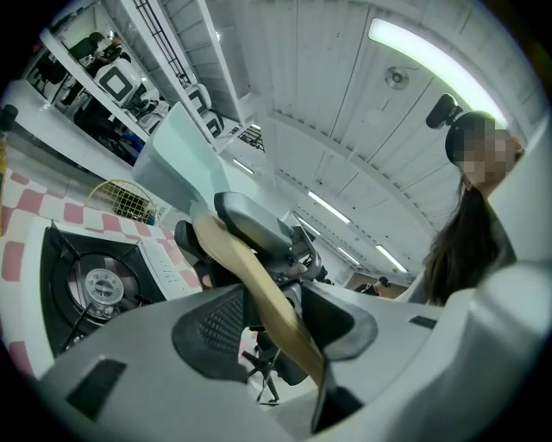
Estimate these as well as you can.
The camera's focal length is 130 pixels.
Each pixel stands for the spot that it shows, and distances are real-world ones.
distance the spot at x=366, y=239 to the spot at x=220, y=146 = 426 cm.
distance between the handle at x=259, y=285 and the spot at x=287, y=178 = 410 cm.
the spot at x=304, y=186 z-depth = 378 cm.
